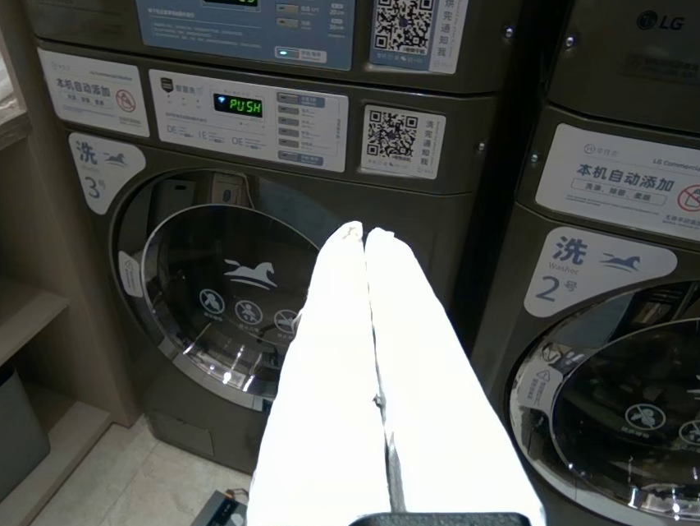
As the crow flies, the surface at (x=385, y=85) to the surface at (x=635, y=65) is 10.1 inches.
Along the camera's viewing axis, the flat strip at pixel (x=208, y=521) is 45.0 inches out.
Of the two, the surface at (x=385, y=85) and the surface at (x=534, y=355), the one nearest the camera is the surface at (x=385, y=85).
